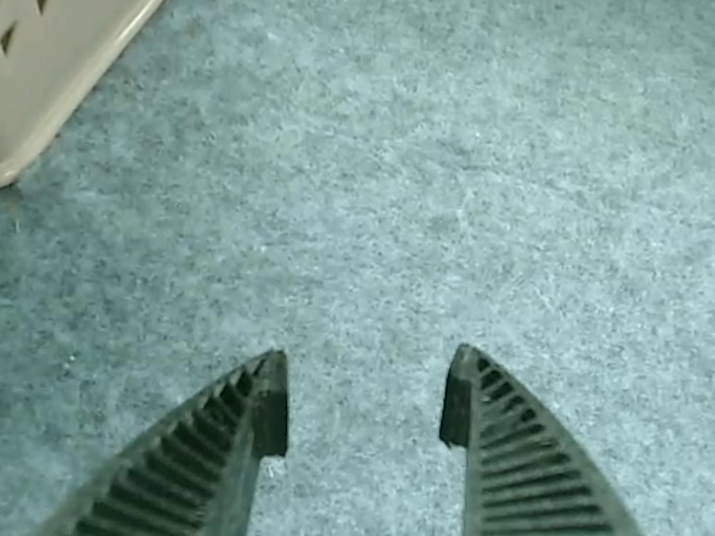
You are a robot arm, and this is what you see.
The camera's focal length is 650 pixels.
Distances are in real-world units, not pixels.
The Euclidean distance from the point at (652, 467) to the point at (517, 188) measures 10.8 centimeters.
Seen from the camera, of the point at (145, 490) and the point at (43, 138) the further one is the point at (43, 138).
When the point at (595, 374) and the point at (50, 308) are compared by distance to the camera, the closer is the point at (50, 308).
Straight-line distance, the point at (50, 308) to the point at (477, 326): 13.9 centimeters.
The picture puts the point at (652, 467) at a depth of 22.7 centimeters.
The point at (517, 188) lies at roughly 25.1 centimeters from the camera.
